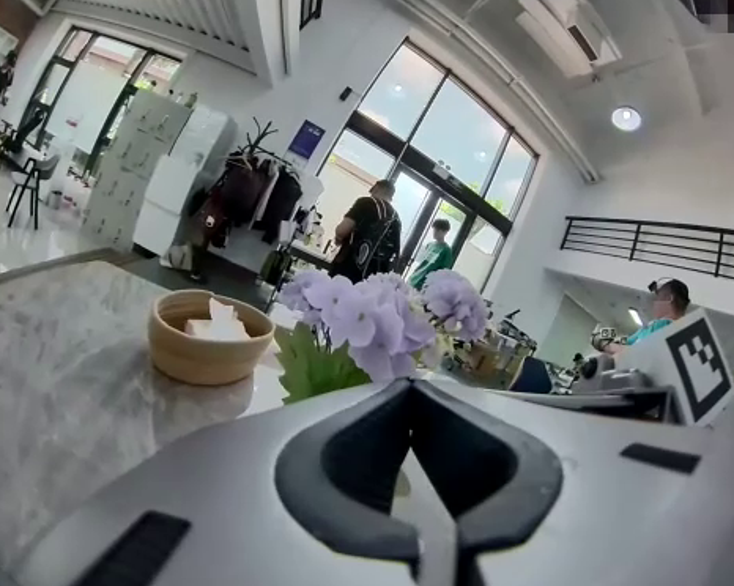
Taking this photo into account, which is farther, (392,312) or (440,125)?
(440,125)

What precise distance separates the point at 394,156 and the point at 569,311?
5388 mm

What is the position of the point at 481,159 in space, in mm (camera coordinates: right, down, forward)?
(1981, -2354, 3469)

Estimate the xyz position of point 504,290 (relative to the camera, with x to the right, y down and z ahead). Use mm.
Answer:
(2555, 6, 3971)

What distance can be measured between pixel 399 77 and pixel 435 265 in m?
3.056

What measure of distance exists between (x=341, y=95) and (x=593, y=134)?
5.511 meters

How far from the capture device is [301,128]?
2581 millimetres

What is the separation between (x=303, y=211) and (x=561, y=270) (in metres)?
4.822

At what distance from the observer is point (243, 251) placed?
9.382ft

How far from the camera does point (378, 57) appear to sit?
8.094 ft

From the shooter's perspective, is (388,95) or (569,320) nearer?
(388,95)

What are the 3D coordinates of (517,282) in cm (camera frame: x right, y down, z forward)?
(287.8, -14.0, 400.5)

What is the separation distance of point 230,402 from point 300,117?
3.290 m

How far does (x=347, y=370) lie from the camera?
0.170 m

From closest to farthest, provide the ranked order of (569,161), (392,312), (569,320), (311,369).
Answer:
(392,312) < (311,369) < (569,161) < (569,320)

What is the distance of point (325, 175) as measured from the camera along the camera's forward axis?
3.080 m

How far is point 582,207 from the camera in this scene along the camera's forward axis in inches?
141.49

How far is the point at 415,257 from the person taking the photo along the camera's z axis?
367.9 cm

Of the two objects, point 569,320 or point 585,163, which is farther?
point 569,320

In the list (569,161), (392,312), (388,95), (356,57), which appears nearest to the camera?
(392,312)

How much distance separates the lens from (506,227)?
3891mm

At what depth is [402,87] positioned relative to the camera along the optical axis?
2865mm

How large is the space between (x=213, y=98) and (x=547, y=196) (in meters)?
5.812
